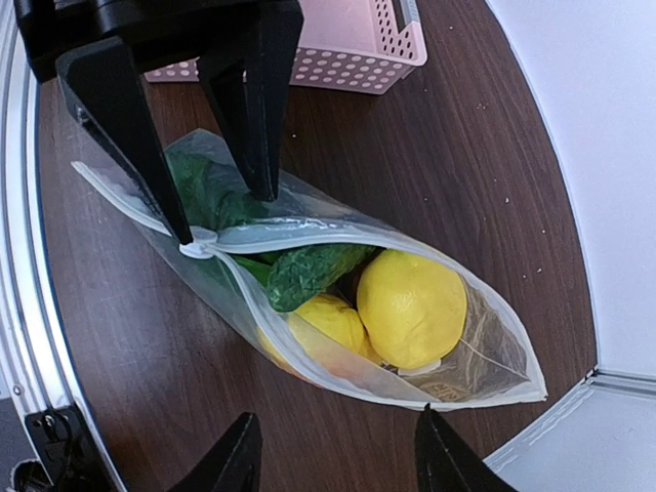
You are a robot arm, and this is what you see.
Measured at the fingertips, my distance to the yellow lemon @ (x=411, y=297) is 4 inches.
